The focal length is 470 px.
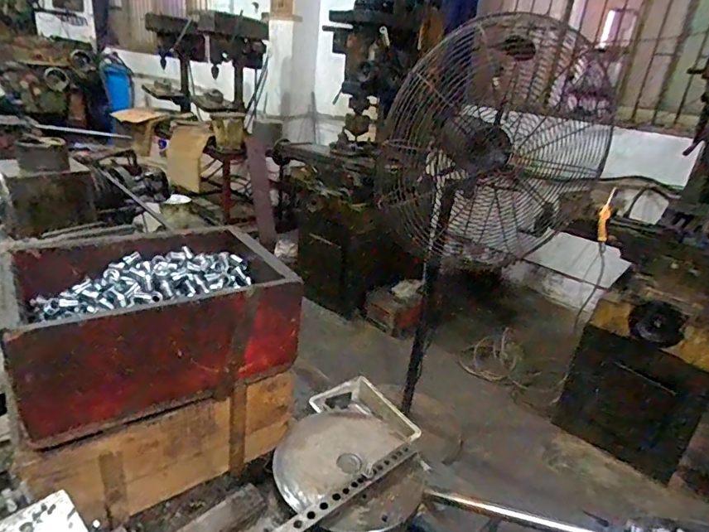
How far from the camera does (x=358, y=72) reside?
2346 mm

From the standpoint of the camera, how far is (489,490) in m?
1.702

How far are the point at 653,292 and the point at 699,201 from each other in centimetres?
38.8

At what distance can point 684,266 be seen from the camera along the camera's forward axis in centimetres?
168.9

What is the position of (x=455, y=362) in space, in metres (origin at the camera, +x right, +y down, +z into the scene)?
(0.502, 0.477, 2.313)

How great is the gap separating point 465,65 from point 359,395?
0.962 m

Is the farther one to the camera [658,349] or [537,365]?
[537,365]

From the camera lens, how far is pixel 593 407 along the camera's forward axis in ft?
6.348

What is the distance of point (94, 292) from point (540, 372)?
2.212 metres

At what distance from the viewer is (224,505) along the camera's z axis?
1.765 ft

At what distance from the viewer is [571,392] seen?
1956 mm

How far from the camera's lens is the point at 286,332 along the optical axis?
67.9cm

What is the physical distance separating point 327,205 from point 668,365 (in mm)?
1769

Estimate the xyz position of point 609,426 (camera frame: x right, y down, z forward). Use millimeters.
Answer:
(1050, 660, 1928)

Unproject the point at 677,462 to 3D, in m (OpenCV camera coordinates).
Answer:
(1.272, 0.773, 1.841)

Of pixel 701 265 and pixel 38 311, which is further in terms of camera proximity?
pixel 701 265

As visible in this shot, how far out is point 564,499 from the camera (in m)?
1.693

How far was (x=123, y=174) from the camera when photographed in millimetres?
1294

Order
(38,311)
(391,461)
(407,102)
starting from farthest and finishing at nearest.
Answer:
(407,102) → (38,311) → (391,461)

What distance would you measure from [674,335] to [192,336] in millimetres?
1819

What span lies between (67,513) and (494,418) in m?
1.835

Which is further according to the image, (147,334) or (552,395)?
(552,395)

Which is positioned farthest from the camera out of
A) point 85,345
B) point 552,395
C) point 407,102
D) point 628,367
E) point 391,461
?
point 552,395
